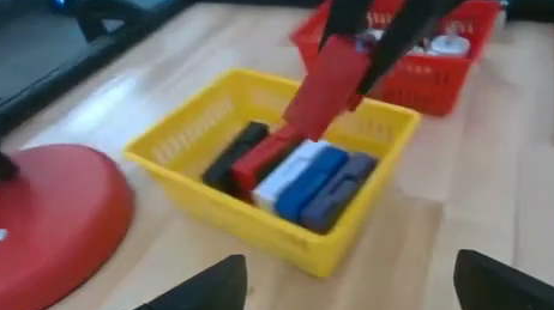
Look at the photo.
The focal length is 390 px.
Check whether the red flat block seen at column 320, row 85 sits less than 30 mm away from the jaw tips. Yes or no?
No

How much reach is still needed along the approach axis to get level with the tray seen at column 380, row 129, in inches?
Around 6.1 in

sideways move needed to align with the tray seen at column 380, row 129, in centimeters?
2.8 cm to the right

